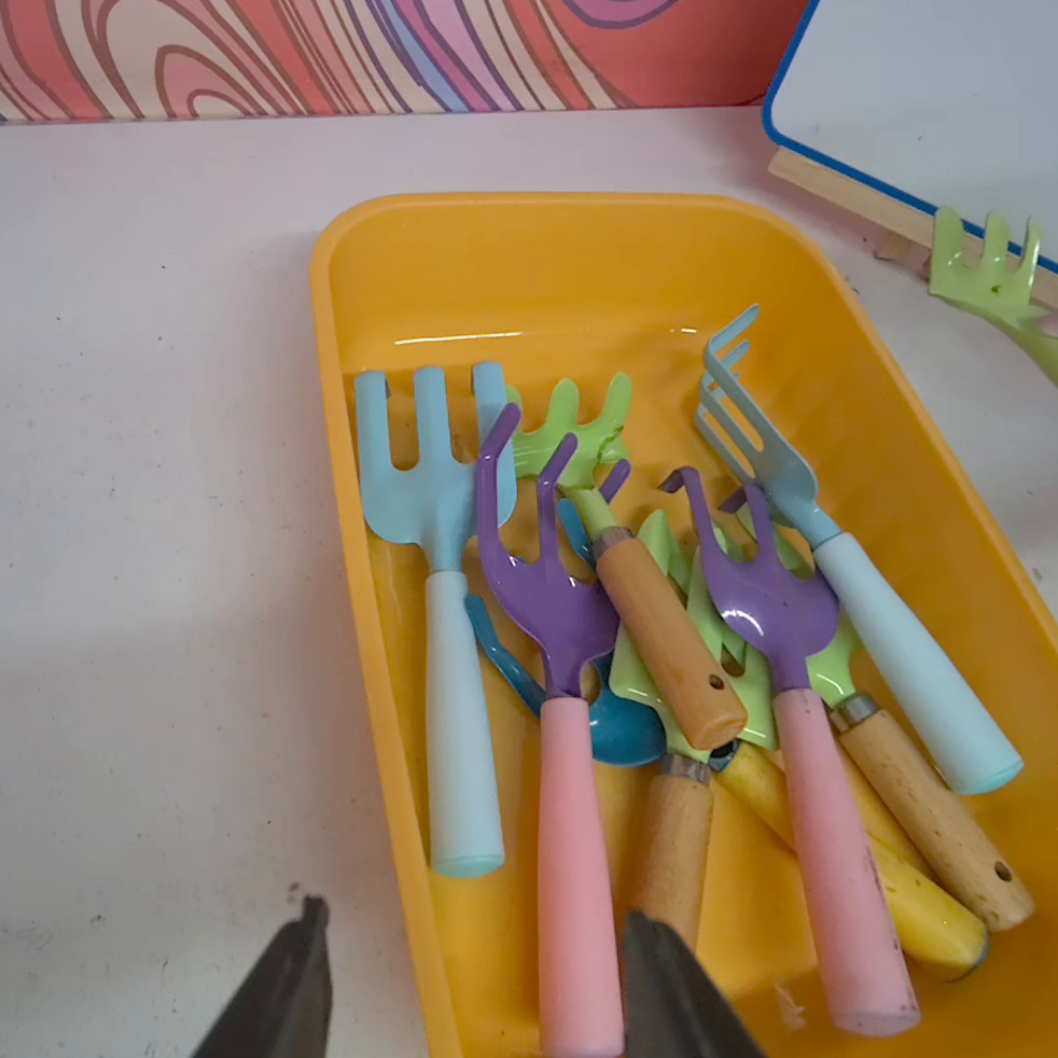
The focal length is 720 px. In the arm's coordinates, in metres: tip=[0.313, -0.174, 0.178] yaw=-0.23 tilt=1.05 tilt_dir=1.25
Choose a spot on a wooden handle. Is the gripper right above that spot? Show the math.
Wooden handle: at (685, 669)
Spot straight below the gripper: (383, 1015)
Gap right in the picture ≈ 0.097 m
Gap up in the picture ≈ 0.098 m
Picture right, in the arm's axes = (cos(yaw), sin(yaw)) = (cos(-0.23), sin(-0.23)) = (0.974, -0.228)
Picture up, in the arm's axes = (-sin(yaw), cos(yaw)) = (0.228, 0.974)
Move = gap right × picture right + gap up × picture up = 0.097 × (0.974, -0.228) + 0.098 × (0.228, 0.974) = (0.117, 0.073) m
Target = tip + move = (0.313, -0.174) + (0.117, 0.073) = (0.430, -0.101) m
Length of the move = √(0.117² + 0.073²) = 0.138 m
Lined up (within 0.02 m)? 0.138 ≥ 0.02, so no
